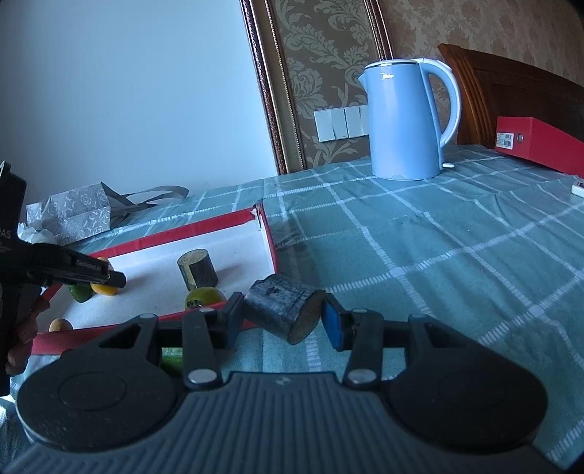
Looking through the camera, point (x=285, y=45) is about 62.7cm away.
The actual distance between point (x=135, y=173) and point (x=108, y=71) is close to 37.3cm.
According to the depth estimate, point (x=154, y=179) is 78.8cm from the camera.
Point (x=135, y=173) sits 77.7cm from the camera.
